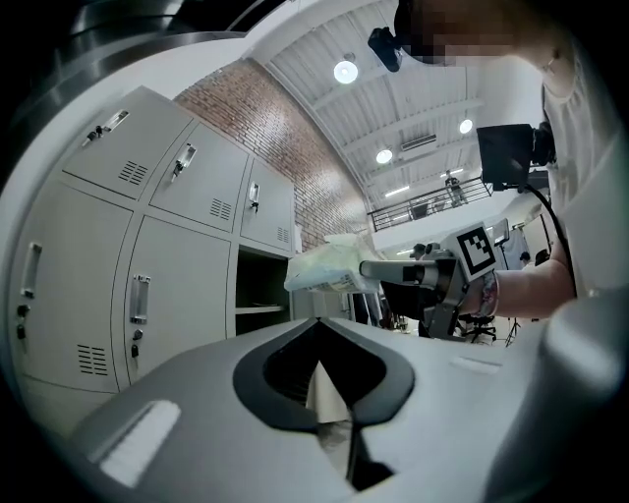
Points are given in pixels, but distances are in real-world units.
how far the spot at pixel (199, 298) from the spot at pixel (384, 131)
Close to 529.1 centimetres.

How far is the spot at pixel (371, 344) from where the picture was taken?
Somewhere near 6.7 centimetres.

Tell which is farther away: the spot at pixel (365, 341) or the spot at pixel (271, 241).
It's the spot at pixel (271, 241).

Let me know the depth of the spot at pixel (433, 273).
It's roughly 16.3 centimetres from the lens.

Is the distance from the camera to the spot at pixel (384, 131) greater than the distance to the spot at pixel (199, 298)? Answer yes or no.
Yes.

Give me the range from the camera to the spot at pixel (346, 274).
I'd estimate 20.0 centimetres.

